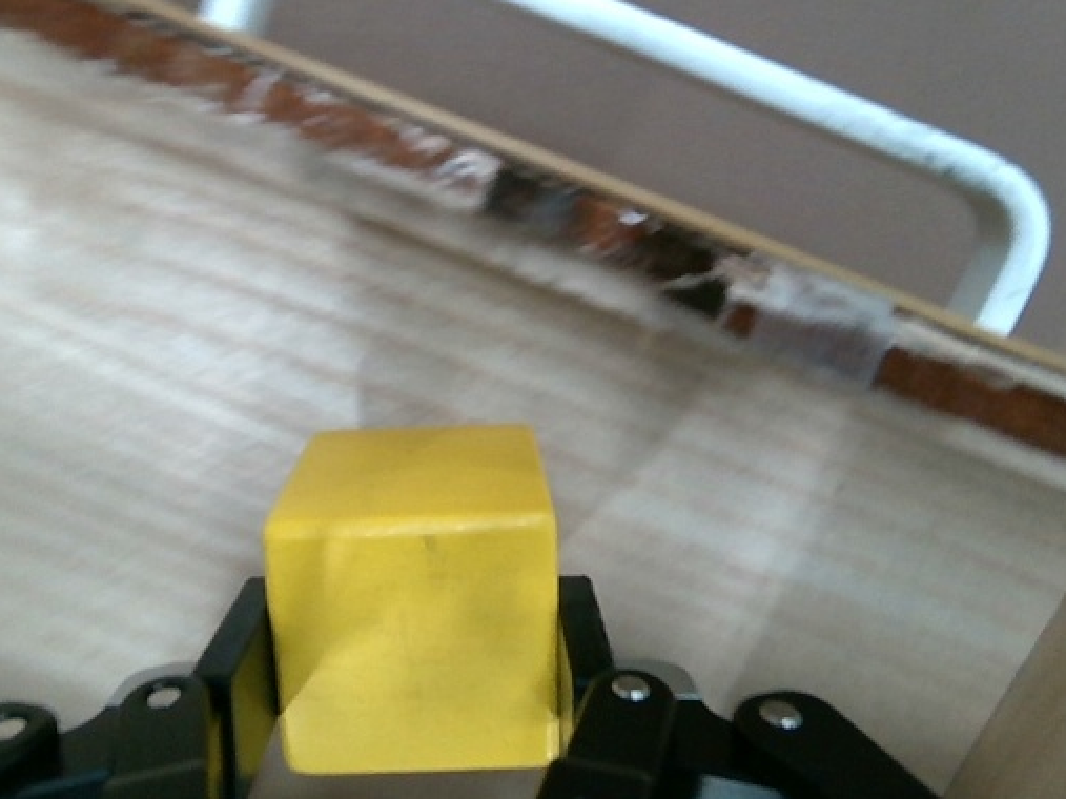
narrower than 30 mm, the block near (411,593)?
nope
